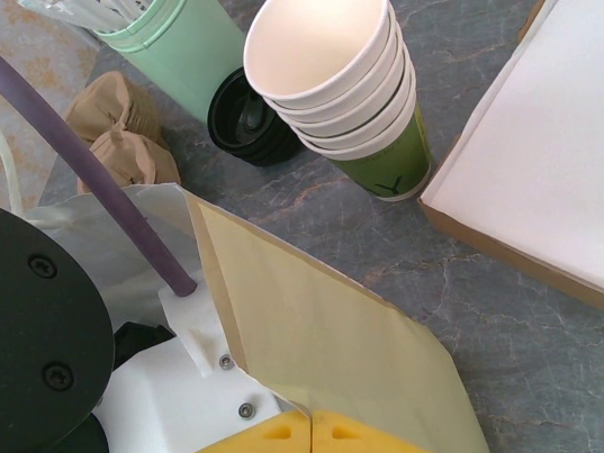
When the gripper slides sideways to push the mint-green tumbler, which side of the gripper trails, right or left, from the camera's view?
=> Right.
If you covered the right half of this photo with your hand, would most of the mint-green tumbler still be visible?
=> Yes.
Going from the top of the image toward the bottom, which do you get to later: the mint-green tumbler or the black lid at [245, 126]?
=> The black lid.
